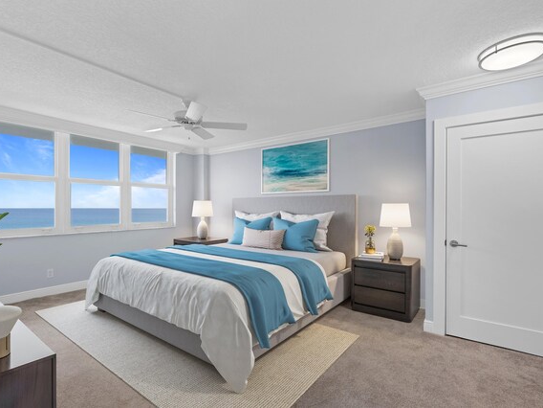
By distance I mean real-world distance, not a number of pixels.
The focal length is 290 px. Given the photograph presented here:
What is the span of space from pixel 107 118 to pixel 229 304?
10.9 feet

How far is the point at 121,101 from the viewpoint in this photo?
3305 millimetres

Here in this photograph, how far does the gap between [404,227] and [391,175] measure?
0.73 meters

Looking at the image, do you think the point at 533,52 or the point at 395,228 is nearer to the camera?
the point at 533,52

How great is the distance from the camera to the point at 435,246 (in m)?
3.02

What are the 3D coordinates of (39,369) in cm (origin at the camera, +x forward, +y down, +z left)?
(140, 82, 116)

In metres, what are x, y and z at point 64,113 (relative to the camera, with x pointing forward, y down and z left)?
(3.77, -1.21, 2.76)

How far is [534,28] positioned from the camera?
204 cm

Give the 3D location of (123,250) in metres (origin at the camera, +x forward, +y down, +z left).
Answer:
(4.92, 0.80, 2.56)

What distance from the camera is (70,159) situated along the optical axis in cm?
429

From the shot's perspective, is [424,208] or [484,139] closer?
[484,139]

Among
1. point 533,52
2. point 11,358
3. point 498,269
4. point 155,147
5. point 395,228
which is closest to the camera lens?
point 11,358

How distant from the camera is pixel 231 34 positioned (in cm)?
205

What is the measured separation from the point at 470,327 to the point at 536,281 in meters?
0.69

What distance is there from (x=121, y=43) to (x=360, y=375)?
3108mm

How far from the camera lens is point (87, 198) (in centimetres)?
450

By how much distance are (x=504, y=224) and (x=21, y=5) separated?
4.05 m

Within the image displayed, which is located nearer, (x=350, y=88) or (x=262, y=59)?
(x=262, y=59)

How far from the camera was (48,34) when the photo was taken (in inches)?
79.8

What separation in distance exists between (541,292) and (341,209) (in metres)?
2.26

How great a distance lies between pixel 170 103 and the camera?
3.39 meters

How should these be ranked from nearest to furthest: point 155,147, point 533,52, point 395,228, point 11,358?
point 11,358, point 533,52, point 395,228, point 155,147

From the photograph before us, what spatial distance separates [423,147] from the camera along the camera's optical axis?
12.3 feet
